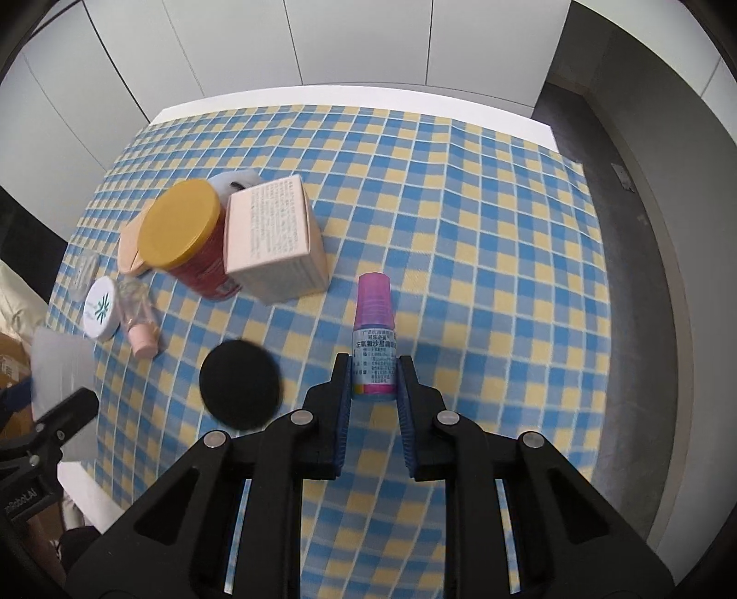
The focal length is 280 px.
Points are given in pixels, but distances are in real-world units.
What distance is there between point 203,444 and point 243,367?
0.091 meters

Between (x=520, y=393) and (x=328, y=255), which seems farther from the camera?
(x=328, y=255)

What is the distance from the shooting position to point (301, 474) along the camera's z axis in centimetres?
6.5

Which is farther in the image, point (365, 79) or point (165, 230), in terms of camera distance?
point (365, 79)

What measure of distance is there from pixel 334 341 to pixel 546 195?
199 millimetres

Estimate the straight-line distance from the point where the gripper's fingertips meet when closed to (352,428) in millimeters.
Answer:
42

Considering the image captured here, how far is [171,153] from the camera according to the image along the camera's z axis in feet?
0.770

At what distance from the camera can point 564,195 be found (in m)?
0.191

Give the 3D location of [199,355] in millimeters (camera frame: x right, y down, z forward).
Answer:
(-112, 43, 158)

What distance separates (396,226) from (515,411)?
0.138 m

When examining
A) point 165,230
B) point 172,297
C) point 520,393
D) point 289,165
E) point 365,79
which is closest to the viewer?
point 165,230

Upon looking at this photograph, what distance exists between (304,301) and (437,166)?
0.141m

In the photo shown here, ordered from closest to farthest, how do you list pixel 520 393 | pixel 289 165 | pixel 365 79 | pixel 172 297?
pixel 520 393 → pixel 172 297 → pixel 289 165 → pixel 365 79

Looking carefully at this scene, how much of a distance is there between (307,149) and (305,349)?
164mm

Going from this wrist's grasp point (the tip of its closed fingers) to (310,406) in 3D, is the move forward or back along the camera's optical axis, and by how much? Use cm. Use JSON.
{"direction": "back", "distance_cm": 4.3}

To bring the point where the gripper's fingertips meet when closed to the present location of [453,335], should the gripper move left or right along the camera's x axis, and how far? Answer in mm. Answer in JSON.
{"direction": "right", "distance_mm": 47}

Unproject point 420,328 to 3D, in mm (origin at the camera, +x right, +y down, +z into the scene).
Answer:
(29, 22, 160)

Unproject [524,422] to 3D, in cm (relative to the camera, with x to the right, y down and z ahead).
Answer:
(9.2, 7.8, 13.6)

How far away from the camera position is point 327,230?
185 millimetres

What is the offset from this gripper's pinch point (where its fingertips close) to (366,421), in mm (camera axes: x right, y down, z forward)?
(-3, 35, 14)

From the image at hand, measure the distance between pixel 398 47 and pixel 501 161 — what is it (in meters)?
0.857

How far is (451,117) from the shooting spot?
225 mm

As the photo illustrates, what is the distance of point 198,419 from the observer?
0.144 m

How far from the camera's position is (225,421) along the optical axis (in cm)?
13.9

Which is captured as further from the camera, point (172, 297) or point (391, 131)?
point (391, 131)

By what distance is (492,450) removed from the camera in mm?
67

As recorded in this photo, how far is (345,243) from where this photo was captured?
18.1cm
